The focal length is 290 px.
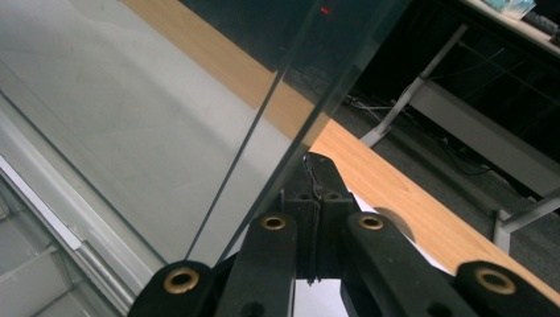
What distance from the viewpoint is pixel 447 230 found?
274 mm

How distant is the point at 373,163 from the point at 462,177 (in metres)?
1.631

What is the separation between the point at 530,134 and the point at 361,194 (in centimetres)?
149.7

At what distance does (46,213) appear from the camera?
0.105 meters

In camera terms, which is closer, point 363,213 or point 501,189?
point 363,213

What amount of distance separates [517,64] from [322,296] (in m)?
1.589

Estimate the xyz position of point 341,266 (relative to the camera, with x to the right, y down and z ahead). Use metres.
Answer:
(0.017, 0.029, 0.078)

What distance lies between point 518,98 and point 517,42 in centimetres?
70.0

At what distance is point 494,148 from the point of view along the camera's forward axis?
1326 millimetres

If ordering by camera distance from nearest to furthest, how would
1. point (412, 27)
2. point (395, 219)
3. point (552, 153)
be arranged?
point (395, 219) < point (552, 153) < point (412, 27)

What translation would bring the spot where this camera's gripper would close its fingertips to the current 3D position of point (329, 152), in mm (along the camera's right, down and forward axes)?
(41, -13, 176)

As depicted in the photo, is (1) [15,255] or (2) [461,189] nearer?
(1) [15,255]

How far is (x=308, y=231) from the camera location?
3.17 inches

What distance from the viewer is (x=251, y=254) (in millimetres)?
61

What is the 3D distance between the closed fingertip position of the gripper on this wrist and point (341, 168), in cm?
17.4

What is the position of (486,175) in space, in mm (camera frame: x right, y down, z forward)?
(1265, 100, 1739)

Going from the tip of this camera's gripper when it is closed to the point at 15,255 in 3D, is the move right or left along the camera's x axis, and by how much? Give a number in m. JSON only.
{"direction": "left", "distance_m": 0.127}

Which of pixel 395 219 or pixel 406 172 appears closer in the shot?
pixel 395 219

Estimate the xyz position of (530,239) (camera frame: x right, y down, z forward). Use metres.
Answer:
(1.258, 0.406, 1.430)

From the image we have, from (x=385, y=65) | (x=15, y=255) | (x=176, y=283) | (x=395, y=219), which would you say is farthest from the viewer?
(x=385, y=65)

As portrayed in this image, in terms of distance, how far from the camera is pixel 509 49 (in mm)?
790

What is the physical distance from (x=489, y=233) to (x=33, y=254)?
1713 mm

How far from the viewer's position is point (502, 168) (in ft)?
4.386

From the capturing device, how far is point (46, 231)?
0.337 feet

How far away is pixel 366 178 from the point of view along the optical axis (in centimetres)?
28.1

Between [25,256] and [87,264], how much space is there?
0.059m

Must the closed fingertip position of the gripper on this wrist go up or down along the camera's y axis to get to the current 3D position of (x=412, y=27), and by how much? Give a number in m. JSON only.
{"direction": "up", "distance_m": 0.683}
